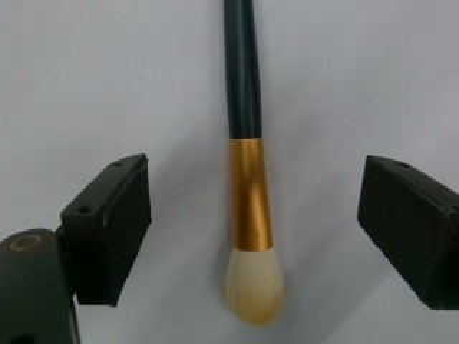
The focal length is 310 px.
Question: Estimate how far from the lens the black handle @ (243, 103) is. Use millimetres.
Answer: 117 millimetres

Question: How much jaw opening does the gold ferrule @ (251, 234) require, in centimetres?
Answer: 1.4 centimetres

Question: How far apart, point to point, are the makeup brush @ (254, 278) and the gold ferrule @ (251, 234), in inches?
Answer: 0.7 inches

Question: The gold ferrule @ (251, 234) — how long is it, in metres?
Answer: 0.045 metres

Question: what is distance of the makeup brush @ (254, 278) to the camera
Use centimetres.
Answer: 12.5 centimetres

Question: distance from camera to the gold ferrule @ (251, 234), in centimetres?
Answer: 12.6 centimetres

